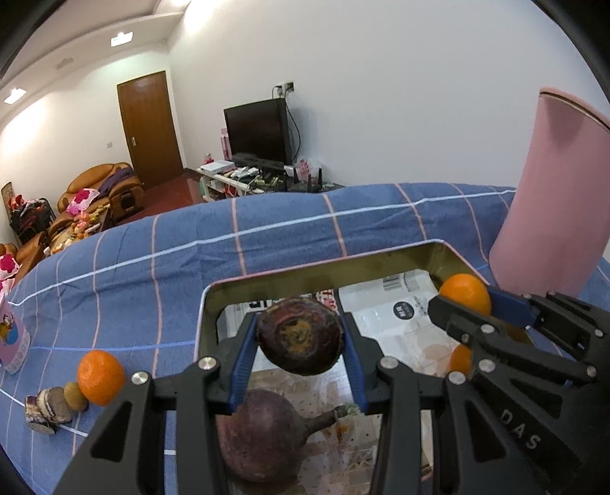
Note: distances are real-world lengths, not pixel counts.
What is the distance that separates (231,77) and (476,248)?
7.488ft

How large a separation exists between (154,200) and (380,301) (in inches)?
139.52

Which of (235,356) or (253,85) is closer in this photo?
(235,356)

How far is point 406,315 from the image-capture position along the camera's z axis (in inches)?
6.86

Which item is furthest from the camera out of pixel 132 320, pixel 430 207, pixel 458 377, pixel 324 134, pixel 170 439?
pixel 324 134

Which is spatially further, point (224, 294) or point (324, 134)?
point (324, 134)

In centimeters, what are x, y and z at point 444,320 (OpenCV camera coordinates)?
(8.2, 3.4, 11.0)

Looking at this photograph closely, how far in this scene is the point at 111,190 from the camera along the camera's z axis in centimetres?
223.2

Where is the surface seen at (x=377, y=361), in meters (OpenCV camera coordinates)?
(0.030, 0.038, 0.078)

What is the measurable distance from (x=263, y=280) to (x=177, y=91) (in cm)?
417.0

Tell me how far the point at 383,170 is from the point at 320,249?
3.442ft

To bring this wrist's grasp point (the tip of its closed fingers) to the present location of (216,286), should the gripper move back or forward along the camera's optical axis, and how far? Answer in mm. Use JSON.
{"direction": "forward", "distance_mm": 26}

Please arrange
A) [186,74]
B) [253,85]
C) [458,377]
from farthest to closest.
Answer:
[186,74] > [253,85] > [458,377]

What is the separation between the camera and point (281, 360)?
9.9 centimetres

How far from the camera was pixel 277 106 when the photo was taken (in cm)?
118.1

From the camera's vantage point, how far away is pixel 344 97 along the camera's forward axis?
993 mm

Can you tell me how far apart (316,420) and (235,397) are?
51 millimetres

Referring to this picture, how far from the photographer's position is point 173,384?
0.067 metres

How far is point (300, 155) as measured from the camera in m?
1.465

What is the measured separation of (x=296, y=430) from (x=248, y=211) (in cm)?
18.5

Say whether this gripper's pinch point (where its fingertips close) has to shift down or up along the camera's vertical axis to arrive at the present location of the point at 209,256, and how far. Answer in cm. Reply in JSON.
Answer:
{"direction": "up", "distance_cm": 3.8}

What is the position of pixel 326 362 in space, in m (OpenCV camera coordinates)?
(0.012, 0.046, 0.098)

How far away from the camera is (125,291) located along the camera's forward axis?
0.189 metres

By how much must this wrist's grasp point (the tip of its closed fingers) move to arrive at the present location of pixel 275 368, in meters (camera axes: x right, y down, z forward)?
(-0.016, 0.041, 0.020)

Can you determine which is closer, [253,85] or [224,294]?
[224,294]

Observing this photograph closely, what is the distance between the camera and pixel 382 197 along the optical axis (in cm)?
22.5

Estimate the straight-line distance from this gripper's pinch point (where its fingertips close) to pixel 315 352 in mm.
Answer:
35
